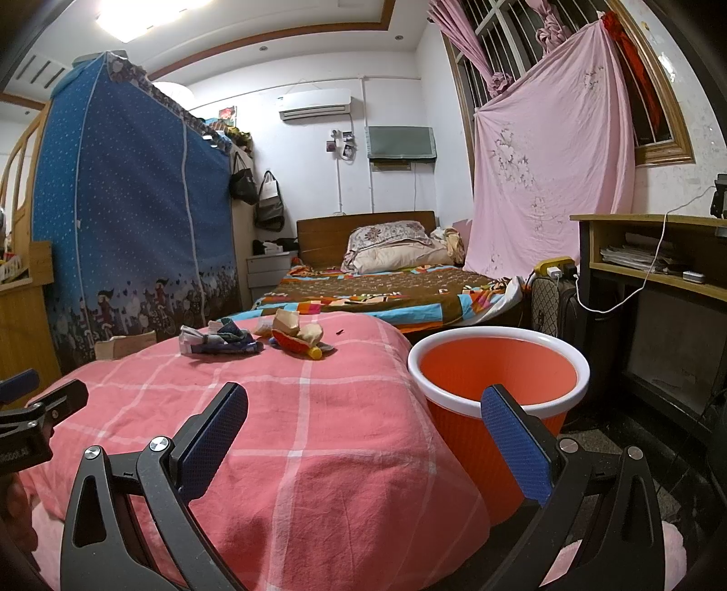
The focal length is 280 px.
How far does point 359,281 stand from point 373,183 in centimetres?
142.1

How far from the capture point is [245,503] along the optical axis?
0.390ft

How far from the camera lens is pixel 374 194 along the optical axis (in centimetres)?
278.1

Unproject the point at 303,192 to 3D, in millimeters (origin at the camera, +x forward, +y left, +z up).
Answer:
(2737, 596, 1159)

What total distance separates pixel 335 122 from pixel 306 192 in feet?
2.855

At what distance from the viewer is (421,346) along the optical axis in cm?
43.5

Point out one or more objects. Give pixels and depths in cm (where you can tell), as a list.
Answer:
- grey-blue wrapper (218, 341): 33.7 cm
- desk (658, 272)

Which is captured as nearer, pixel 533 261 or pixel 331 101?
pixel 533 261

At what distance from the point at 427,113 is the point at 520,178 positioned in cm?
188.0

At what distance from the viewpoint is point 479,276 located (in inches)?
62.88

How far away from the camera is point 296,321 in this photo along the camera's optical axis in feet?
1.117

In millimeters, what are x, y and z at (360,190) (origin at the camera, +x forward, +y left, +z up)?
(2765, 1, 1179)

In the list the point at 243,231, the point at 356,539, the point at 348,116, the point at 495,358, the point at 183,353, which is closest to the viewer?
the point at 356,539

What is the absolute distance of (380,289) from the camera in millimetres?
1516

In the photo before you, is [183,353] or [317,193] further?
[317,193]

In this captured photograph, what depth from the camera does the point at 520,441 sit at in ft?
0.239

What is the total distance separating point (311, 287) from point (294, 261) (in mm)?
803

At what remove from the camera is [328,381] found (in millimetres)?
268
